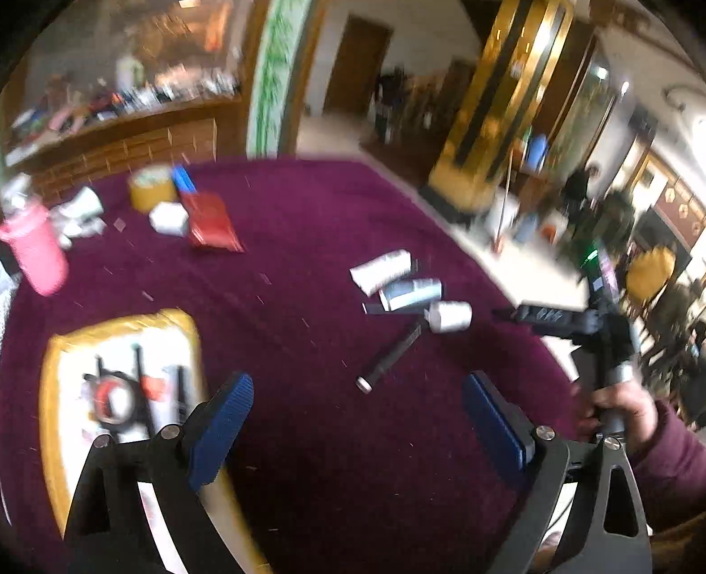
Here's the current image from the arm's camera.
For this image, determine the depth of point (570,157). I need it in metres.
It's 2.482 m away.
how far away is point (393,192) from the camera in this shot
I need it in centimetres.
Around 64.2 cm.
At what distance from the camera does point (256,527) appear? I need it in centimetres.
Point (256,527) sits about 16.0 cm away.
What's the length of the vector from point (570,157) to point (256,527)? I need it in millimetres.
Around 4233 mm, point to point.
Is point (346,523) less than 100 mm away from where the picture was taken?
nope
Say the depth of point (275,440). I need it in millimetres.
225 mm, roughly.
